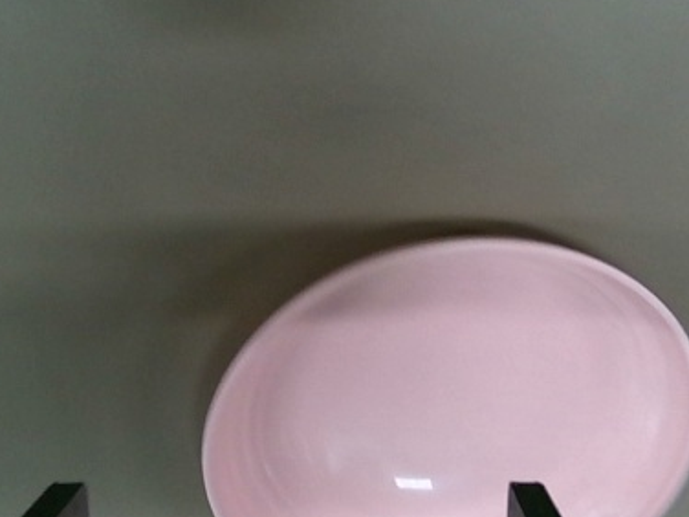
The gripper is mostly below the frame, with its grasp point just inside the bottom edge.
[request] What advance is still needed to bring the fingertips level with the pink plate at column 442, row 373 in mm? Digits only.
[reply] 122
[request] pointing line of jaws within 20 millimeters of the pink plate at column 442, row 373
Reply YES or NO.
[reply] NO
